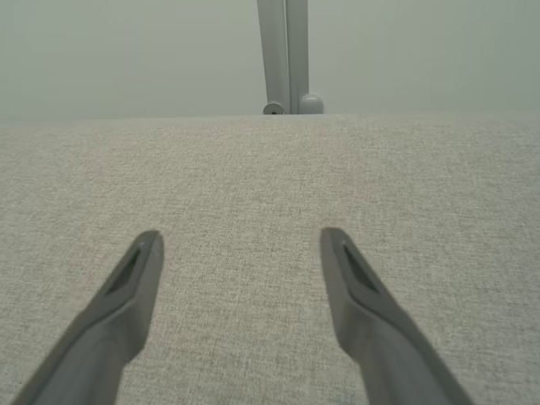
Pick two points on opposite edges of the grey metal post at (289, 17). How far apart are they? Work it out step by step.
Actual span ≈ 7.0 cm
Opposite edges: (259, 20), (307, 16)
Span in the image = √((307 − 259)² + (20 − 16)²) = 48 px
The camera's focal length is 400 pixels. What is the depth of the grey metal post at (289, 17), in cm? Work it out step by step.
Distance from the camera = focal length × actual span / span in the image = 400 × 7.0 / 48 = 58.3 cm
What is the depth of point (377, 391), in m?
0.07
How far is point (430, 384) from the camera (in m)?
0.07
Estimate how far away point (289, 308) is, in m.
0.18
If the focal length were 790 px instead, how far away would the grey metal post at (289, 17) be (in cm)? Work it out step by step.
Distance from the camera = focal length × actual span / span in the image = 790 × 7.0 / 48 = 115.2 cm
